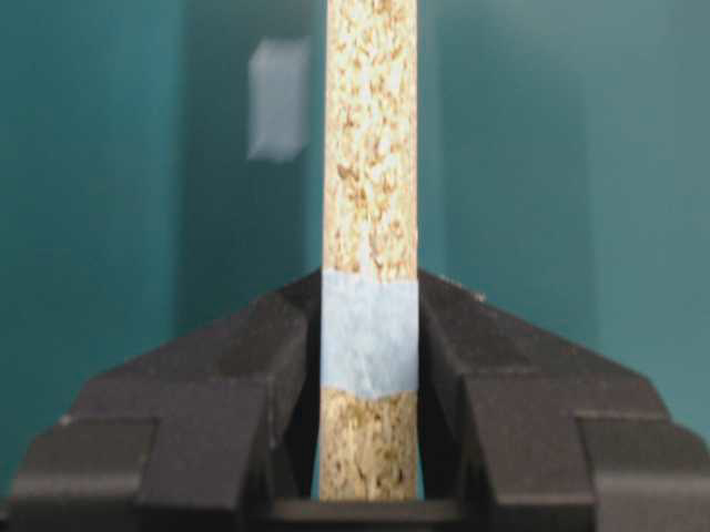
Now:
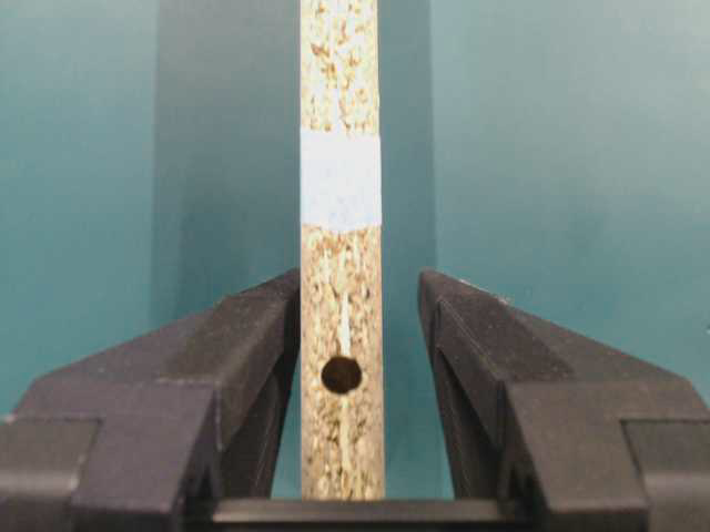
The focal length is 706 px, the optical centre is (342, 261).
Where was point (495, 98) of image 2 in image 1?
out of view
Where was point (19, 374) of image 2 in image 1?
[672, 308]
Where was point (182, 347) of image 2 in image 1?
on the gripper
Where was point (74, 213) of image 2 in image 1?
out of view
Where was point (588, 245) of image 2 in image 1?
out of view
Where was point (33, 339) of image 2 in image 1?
[684, 274]
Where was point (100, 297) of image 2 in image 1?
out of view
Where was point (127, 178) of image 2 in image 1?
out of view
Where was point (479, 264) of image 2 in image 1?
out of view
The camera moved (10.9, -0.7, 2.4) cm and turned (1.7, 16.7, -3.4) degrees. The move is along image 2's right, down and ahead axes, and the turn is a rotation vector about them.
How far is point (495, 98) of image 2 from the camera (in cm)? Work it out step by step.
Match in image 1: out of view, so can't triangulate
Depth ≈ 18.6 cm
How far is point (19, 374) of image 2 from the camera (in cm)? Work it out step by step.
Match in image 1: (672, 308)
Lens distortion: small
Corrected for the turn = (672, 308) rotated by (-1.7, -16.7, 3.4) degrees = (443, 336)
Disparity in x = 443 − 19 = 424 px
Pixels from centre = 443 − 342 = 101 px
Depth = (focal length × move right − pixels from centre × move ahead) / disparity = (706 × 10.9 − 101 × 2.4) / 424 = (7695.4 − 242.4) / 424 = 7453 / 424 = 17.6 cm
